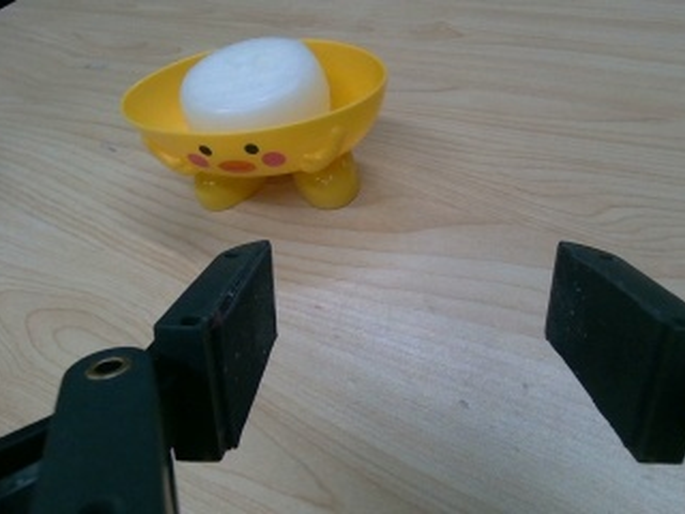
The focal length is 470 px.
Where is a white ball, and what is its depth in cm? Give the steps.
Position in the image: (253, 88)
Edges: (179, 93), (324, 75)
Span in the image = √((324 − 179)² + (93 − 75)²) = 146 px
True span ≈ 6.4 cm
Distance = focal length × true span / span in the image = 470 × 6.4 / 146 = 20.6 cm
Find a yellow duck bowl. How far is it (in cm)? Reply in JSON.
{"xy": [232, 159], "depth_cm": 19.8}
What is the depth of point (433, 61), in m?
0.31
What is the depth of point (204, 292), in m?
0.08
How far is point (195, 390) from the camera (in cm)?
7.0
